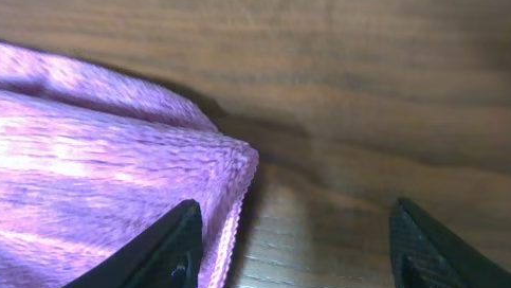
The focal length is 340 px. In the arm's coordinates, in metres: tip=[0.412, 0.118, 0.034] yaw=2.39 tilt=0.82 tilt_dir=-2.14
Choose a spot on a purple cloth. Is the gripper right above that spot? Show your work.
Purple cloth: at (88, 148)
Spot straight below the gripper: (312, 229)
Gap right in the picture: about -0.096 m
Gap up in the picture: about 0.032 m
Picture right, in the arm's axes = (cos(yaw), sin(yaw)) = (cos(2.39), sin(2.39)) = (-0.731, 0.683)
Picture up, in the arm's axes = (-sin(yaw), cos(yaw)) = (-0.683, -0.731)
Move = gap right * picture right + gap up * picture up = -0.096 * (-0.731, 0.683) + 0.032 * (-0.683, -0.731) = (0.048, -0.089) m
New position = tip + move = (0.412, 0.118) + (0.048, -0.089) = (0.460, 0.029) m
Distance to move = sqrt(0.048^2 + (-0.089)^2) = 0.101 m
Lined up (within 0.02 m)? 0.101 >= 0.02, so no
